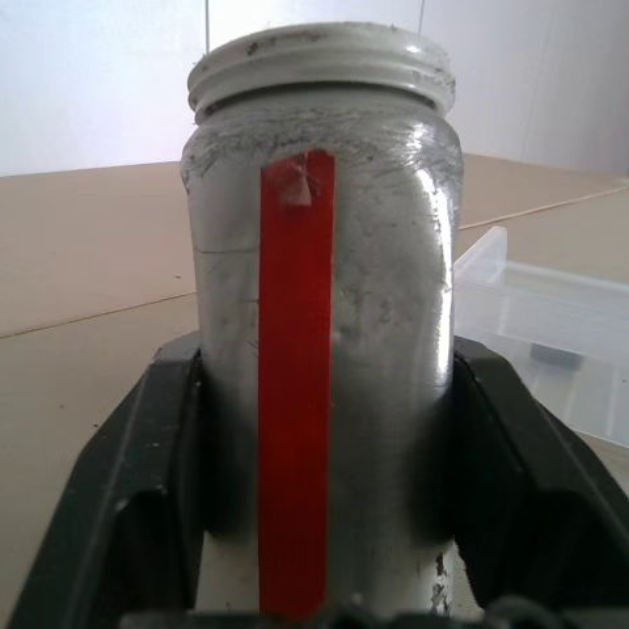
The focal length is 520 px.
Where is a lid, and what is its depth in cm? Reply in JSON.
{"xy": [337, 51], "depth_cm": 6.5}
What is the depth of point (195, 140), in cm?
7.4
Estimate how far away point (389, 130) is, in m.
0.066
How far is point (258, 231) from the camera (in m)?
0.067
